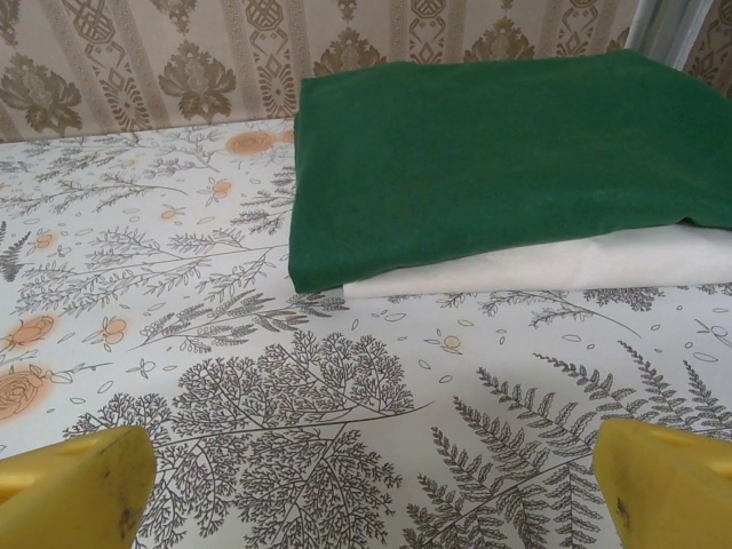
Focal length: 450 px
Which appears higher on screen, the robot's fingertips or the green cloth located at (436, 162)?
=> The green cloth located at (436, 162)
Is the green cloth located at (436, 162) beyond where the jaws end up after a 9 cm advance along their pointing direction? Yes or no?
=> Yes
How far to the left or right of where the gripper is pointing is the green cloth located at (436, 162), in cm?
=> right: 3.8
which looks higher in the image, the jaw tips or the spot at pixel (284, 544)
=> The jaw tips
